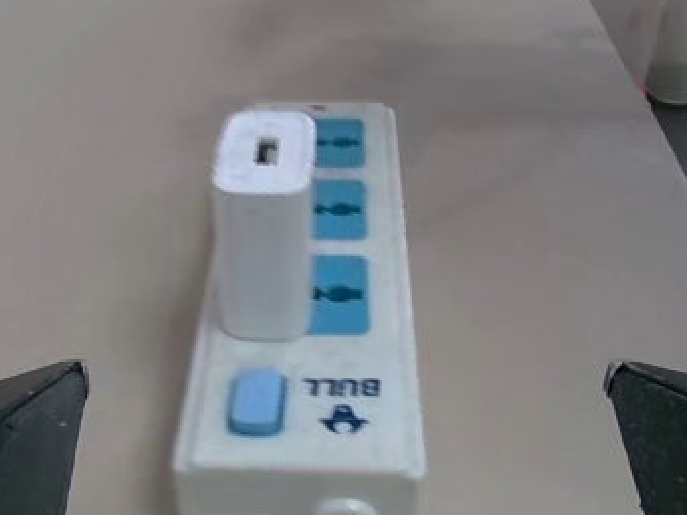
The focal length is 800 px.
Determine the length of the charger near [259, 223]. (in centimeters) 5.7
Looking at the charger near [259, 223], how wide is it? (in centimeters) 2.2
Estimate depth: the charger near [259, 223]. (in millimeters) 179
